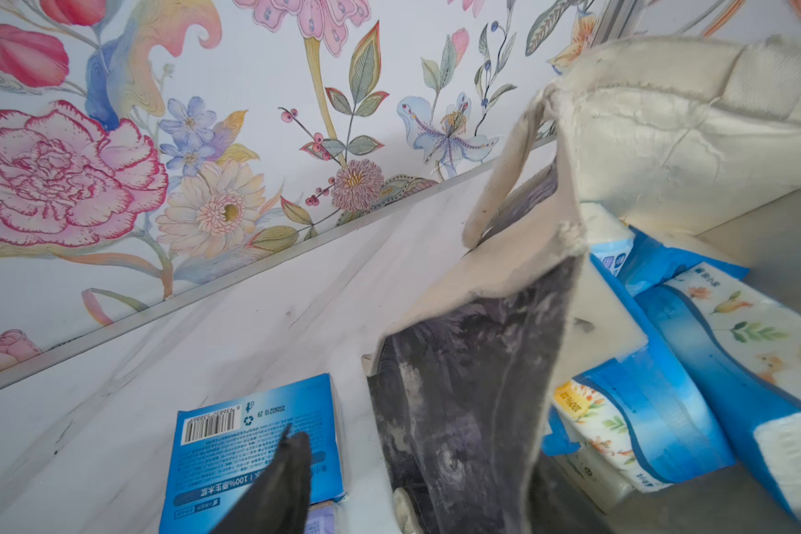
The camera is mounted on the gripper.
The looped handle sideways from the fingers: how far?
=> Probably 47 mm right.
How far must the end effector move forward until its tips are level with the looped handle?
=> Looks like 108 mm.
